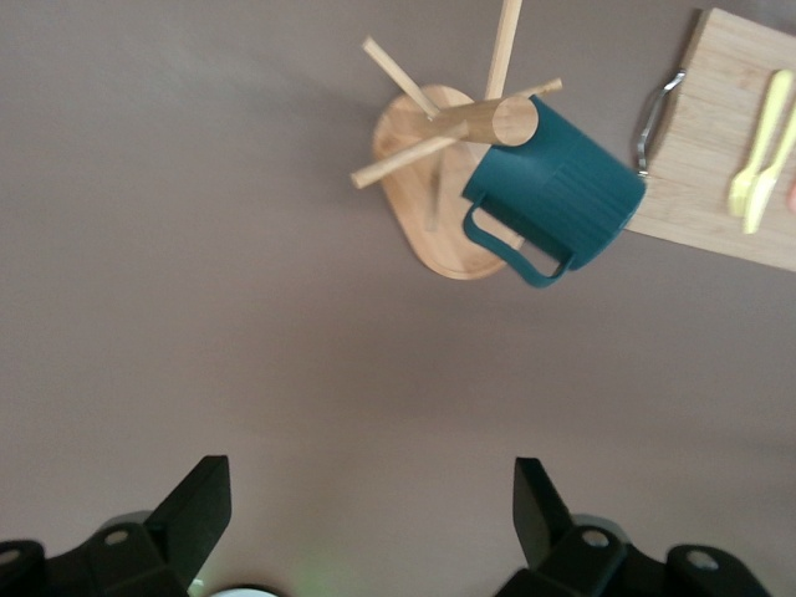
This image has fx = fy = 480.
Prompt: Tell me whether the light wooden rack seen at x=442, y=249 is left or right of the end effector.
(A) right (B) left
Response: A

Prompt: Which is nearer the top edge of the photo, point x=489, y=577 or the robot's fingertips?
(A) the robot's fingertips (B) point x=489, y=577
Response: A

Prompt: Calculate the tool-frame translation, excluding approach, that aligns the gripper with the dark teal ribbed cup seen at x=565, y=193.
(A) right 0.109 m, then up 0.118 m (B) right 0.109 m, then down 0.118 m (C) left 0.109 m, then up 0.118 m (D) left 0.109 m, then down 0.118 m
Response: A

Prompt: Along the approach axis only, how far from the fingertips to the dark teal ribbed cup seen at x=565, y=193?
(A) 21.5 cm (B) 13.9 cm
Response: B

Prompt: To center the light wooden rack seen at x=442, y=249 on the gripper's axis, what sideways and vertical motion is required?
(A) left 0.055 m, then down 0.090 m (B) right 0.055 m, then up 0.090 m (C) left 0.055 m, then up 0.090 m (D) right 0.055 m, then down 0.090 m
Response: B

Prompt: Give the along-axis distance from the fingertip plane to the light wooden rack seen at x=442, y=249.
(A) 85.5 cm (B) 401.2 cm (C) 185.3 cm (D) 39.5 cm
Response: D

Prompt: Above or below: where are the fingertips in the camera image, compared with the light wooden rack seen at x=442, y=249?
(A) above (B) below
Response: B

